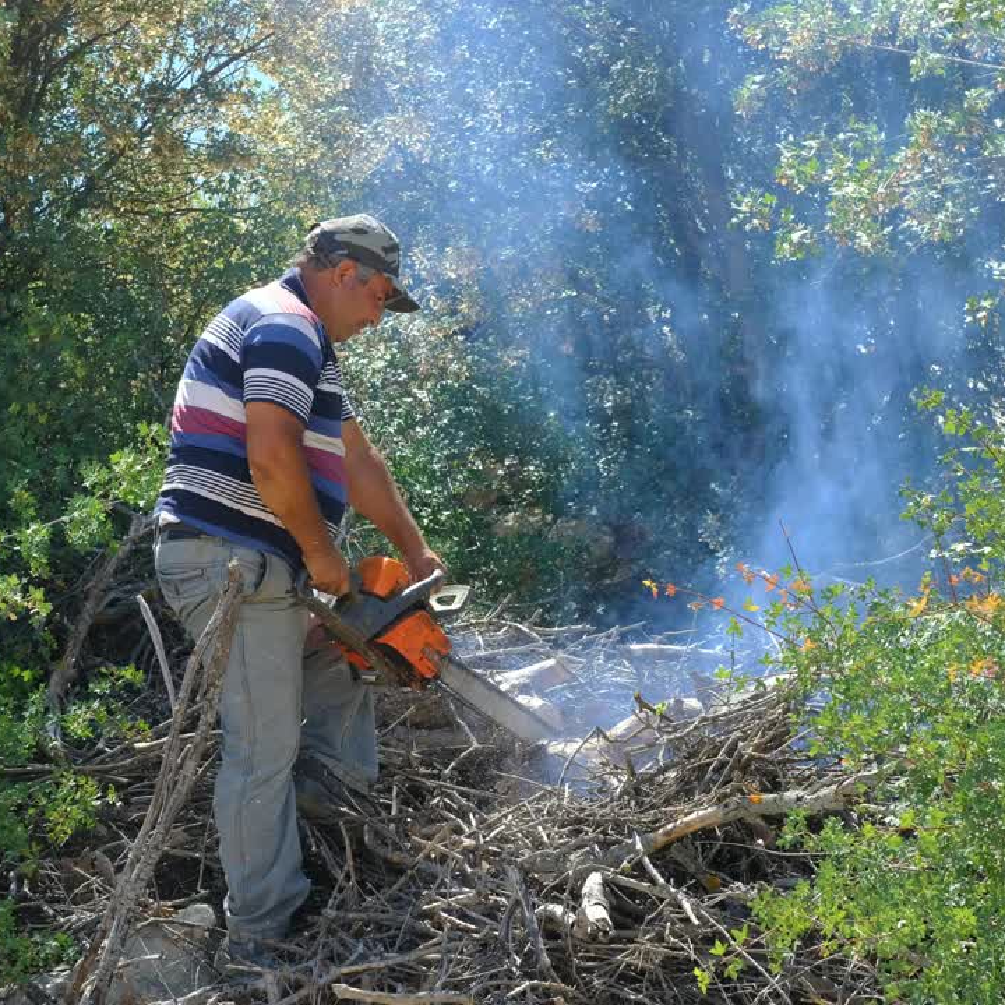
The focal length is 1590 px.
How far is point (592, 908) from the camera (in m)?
4.31
